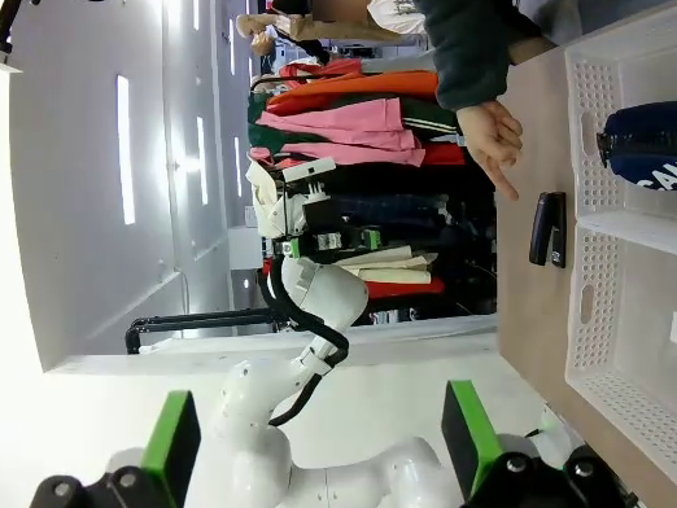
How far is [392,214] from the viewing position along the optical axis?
1.850 meters

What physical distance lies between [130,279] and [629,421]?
10.526ft

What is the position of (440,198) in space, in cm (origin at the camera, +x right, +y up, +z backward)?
(42.0, 22.7, -190.0)

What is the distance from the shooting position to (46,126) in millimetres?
1964

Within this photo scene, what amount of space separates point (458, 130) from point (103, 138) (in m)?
2.191

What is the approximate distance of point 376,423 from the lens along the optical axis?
1963 millimetres

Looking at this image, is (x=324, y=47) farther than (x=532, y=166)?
Yes

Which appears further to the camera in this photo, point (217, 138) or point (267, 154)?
point (217, 138)

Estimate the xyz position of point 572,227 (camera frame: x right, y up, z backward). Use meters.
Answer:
(0.354, 0.041, -0.651)

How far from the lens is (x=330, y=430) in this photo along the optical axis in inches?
77.24

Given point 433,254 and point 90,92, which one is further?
point 90,92

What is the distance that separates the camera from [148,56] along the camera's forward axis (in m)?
3.534

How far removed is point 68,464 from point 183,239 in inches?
111.71

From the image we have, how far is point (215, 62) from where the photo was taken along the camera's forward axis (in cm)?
582.6

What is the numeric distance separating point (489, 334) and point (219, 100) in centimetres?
524.3

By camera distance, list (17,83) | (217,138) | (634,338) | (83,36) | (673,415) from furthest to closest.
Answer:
(217,138), (83,36), (17,83), (634,338), (673,415)

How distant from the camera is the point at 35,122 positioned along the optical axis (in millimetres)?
1862

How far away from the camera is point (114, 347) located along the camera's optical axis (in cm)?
269.0

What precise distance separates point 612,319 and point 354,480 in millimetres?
592

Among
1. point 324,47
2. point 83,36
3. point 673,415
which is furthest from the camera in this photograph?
point 324,47

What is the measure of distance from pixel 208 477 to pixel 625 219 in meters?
1.814

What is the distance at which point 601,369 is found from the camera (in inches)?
21.61

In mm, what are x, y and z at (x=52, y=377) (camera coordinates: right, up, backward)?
(-1307, -566, -1828)
